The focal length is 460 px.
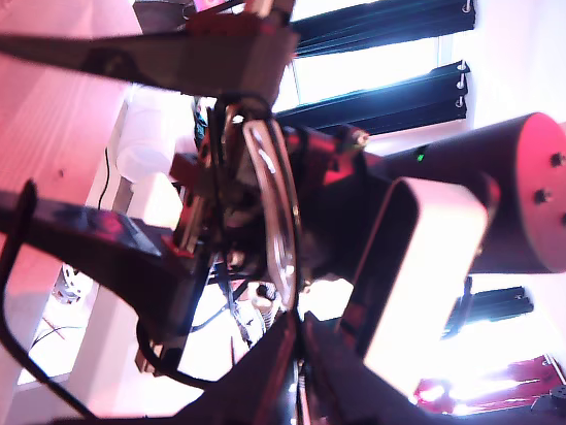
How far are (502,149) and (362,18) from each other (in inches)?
156.90

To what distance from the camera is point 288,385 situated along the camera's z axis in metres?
0.105

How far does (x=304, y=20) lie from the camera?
3.814 metres

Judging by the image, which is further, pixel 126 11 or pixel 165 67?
pixel 126 11

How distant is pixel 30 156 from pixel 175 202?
23.9 centimetres

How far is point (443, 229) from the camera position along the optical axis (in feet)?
0.431

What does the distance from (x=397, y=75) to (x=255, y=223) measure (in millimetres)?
4350

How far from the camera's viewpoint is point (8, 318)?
25.4cm

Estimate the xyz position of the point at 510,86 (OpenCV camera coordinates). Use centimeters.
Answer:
(171.3, -94.8, 354.8)

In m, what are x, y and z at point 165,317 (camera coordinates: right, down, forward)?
(-0.040, 0.035, 0.157)

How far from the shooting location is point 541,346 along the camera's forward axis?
11.606 feet

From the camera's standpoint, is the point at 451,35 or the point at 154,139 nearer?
the point at 154,139

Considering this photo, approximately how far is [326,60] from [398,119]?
2.763 feet

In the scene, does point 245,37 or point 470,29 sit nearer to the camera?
point 245,37

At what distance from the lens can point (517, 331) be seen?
3.755 m

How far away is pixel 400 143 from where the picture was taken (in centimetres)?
437.0

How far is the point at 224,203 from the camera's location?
0.168 metres
